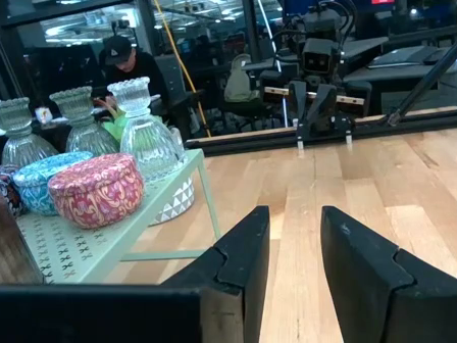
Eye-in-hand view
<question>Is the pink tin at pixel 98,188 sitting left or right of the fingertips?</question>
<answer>left</answer>
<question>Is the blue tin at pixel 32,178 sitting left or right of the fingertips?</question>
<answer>left</answer>
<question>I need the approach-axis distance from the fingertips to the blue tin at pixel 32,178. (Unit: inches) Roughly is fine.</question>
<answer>about 6 inches</answer>
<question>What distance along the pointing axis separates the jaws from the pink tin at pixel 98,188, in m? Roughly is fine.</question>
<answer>about 0.11 metres</answer>
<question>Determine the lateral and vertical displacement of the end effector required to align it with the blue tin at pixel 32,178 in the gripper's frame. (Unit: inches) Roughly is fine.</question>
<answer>8 inches left / 2 inches down</answer>
